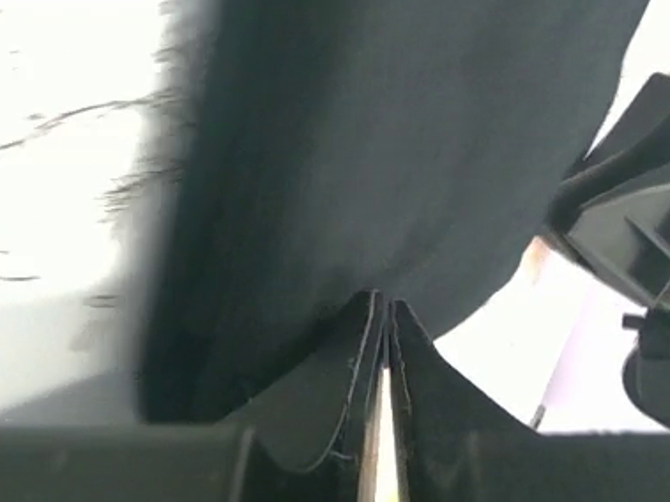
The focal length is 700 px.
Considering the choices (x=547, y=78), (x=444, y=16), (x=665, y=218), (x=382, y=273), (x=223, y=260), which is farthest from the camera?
(x=665, y=218)

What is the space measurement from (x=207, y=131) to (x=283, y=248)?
0.029 m

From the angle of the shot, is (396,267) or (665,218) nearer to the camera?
(396,267)

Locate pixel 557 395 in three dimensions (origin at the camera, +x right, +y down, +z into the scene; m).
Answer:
(0.262, 0.169, 0.803)

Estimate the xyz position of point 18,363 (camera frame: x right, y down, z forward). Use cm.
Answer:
(-4.3, 1.5, 9.9)

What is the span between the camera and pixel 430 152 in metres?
0.173

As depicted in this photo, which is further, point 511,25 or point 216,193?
point 511,25

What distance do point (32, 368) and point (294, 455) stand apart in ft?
0.164

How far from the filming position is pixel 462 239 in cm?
22.0

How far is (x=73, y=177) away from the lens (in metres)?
0.094

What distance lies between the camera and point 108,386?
0.118 m

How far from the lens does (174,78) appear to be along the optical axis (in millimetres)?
101

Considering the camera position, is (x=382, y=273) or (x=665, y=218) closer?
(x=382, y=273)

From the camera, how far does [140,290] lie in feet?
0.376

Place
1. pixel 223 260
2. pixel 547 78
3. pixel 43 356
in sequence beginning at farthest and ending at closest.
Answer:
1. pixel 547 78
2. pixel 223 260
3. pixel 43 356

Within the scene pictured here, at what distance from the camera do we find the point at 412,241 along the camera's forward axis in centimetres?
18.5

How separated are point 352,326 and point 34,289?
5.2 centimetres

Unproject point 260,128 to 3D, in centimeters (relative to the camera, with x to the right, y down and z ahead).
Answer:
(-1.2, -2.1, 11.7)

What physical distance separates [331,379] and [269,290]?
38 mm

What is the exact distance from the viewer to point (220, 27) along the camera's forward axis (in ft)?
0.342

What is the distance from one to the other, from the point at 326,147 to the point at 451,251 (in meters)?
0.098

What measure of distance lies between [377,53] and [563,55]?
0.119 metres

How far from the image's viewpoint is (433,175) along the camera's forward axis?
181 millimetres
